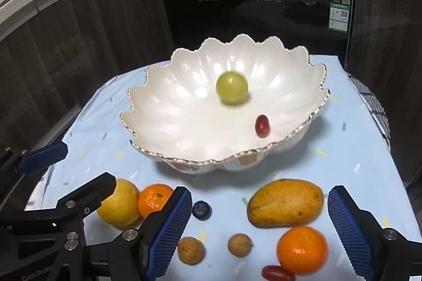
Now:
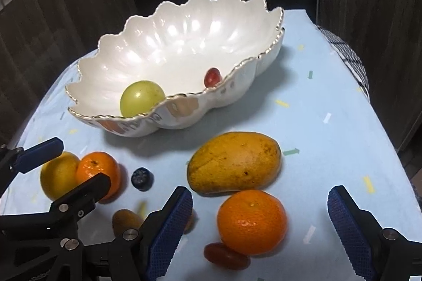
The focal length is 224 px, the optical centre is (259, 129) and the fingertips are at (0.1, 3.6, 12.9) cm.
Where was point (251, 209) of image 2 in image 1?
[304, 241]
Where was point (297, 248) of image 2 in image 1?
[331, 269]
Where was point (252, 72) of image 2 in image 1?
[305, 131]
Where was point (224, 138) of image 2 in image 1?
[281, 184]
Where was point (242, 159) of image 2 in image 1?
[297, 203]
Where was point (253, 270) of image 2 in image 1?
out of view
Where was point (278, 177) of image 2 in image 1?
[319, 215]
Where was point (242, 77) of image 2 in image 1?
[298, 136]
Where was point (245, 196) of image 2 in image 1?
[300, 231]
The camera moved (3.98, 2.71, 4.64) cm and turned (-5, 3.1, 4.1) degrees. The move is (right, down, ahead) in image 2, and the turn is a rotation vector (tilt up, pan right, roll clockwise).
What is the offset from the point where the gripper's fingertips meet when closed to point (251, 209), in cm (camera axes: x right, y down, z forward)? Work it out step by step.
Same point in image 1: (304, 241)
Lens distortion: too large to triangulate
Depth by eye ≈ 12.9 cm
Right of the camera ≈ -0.5 cm
Down from the camera ≈ 4.8 cm
From the fingertips = (right, down, depth) − fingertips = (-0.5, 4.8, 12.9) − (0.1, 3.6, 12.9) = (-0.6, 1.2, 0.0) cm
If I closed now, would that point be between the fingertips? maybe
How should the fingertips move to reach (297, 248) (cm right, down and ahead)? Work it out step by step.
Same point in image 1: (331, 269)
Lens distortion: too large to triangulate
Depth by eye ≈ 14.1 cm
Right of the camera ≈ 2.7 cm
Down from the camera ≈ 8.4 cm
From the fingertips = (right, down, depth) − fingertips = (2.7, 8.4, 14.1) − (0.1, 3.6, 12.9) = (2.6, 4.8, 1.2) cm
If I closed now, would that point be between the fingertips? no
